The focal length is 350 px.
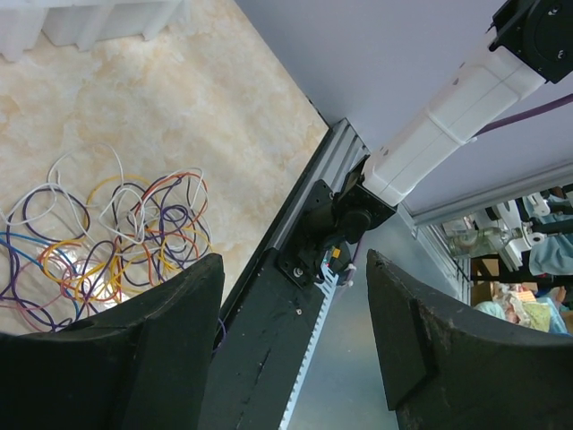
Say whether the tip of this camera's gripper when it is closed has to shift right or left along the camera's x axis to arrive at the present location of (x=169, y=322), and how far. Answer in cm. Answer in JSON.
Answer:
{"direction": "left", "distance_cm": 3.1}

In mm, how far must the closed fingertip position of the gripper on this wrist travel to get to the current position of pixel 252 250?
306

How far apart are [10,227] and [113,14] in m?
0.228

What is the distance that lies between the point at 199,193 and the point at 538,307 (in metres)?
2.837

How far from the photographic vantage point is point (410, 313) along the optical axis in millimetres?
89

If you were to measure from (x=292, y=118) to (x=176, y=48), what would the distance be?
22.0cm

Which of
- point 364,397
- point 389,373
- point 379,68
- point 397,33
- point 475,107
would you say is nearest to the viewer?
point 389,373

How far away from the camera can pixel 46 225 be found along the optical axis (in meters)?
0.294

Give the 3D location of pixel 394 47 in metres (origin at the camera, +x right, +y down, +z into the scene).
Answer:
(0.184, -0.299, 0.617)

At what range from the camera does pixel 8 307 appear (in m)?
0.259

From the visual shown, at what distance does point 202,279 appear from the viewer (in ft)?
0.378

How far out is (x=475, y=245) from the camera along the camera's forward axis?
914mm

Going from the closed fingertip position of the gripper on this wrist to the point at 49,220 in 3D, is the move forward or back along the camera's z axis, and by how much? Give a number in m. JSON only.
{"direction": "forward", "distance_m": 0.148}

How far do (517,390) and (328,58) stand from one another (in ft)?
2.293

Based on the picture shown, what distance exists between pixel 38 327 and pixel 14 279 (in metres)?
0.041

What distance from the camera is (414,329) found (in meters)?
0.086

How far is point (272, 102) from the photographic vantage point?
0.583m

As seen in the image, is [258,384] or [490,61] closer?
[490,61]

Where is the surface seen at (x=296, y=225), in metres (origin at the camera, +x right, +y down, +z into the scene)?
(0.008, 0.014, 0.512)

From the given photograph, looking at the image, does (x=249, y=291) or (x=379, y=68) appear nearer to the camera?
(x=249, y=291)

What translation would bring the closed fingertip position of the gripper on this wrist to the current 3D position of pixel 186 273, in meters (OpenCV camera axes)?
(-0.035, 0.000, -0.034)

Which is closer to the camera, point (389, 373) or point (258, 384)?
point (389, 373)

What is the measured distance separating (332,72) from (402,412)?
0.679m

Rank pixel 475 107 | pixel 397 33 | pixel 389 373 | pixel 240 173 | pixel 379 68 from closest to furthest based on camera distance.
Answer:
pixel 389 373 < pixel 475 107 < pixel 240 173 < pixel 397 33 < pixel 379 68

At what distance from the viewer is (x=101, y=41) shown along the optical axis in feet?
1.271

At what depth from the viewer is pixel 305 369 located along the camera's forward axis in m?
0.444

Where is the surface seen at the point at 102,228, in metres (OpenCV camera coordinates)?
(-0.177, 0.013, 0.327)
